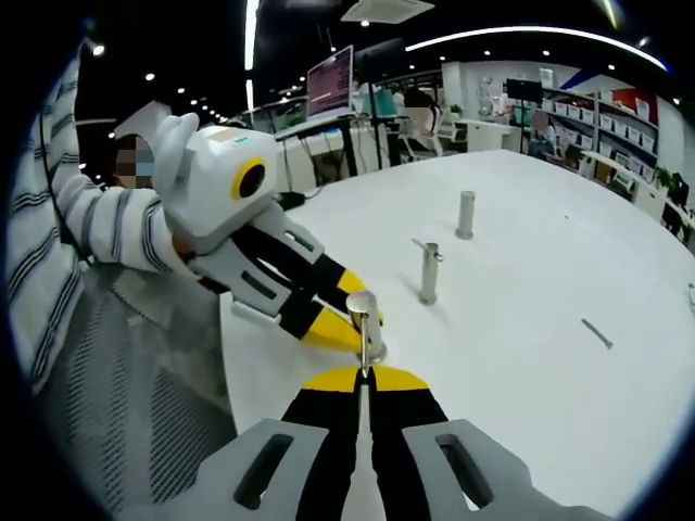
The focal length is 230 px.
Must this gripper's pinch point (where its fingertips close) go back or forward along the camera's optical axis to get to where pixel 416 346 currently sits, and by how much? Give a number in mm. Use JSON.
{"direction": "forward", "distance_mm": 56}

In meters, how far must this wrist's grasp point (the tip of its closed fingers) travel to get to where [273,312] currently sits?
0.069

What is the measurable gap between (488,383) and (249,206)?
8.13 inches

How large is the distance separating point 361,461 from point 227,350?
16.8 cm

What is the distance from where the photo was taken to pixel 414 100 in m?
1.801

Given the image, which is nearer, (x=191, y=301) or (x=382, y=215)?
(x=191, y=301)

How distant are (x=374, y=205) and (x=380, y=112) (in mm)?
1648

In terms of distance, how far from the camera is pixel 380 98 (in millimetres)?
1518

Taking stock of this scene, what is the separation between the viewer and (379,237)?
32.5cm

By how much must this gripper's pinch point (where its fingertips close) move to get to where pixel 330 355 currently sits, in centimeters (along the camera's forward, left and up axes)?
(6.1, 2.8, -1.6)

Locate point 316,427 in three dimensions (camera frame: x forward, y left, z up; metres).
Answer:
(0.061, 0.014, -0.053)

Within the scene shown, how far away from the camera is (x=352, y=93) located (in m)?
0.537

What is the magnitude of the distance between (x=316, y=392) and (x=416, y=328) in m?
0.132

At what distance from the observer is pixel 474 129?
102.61 inches

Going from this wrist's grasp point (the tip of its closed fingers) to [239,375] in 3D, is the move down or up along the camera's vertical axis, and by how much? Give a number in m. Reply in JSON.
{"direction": "down", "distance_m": 0.040}

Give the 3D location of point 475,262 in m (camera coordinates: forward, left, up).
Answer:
(0.253, -0.140, 0.004)

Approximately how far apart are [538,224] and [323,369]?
0.390 m

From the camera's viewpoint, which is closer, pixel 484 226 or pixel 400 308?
pixel 400 308

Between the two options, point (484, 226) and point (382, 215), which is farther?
point (382, 215)

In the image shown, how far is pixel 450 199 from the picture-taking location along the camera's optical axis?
40.5 cm

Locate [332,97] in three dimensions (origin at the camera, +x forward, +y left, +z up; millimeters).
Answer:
(608, 85, 555)

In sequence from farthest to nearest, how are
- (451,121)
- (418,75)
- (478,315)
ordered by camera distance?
(418,75) → (451,121) → (478,315)

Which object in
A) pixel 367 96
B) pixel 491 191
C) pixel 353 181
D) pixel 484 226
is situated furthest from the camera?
pixel 367 96

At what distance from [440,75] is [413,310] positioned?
6154 mm

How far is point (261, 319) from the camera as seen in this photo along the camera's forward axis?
229mm

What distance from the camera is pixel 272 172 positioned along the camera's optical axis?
0.120 metres

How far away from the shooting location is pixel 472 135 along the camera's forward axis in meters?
2.669
